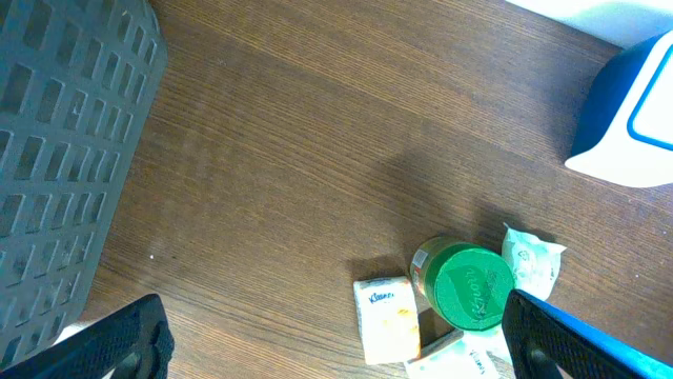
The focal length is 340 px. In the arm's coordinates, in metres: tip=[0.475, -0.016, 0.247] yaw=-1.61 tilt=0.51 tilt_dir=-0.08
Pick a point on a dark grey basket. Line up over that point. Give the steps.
Dark grey basket: pixel (82, 46)
Spot straight below the gripper: (329, 237)
Gap right in the picture ~ -0.161 m
Gap up in the picture ~ 0.130 m
Picture right, in the arm's axes = (cos(yaw), sin(yaw)) = (cos(-1.61), sin(-1.61)) = (-0.039, -0.999)
Picture up, in the arm's axes = (-sin(yaw), cos(yaw)) = (0.999, -0.039)
Move = gap right * picture right + gap up * picture up = -0.161 * (-0.039, -0.999) + 0.130 * (0.999, -0.039) = (0.136, 0.156) m
New position = tip + move = (0.475, -0.016) + (0.136, 0.156) = (0.611, 0.140) m
Length of the move = sqrt(0.136**2 + 0.156**2) = 0.207 m
Lined up before moving (within 0.02 m)? 0.207 >= 0.02, so no
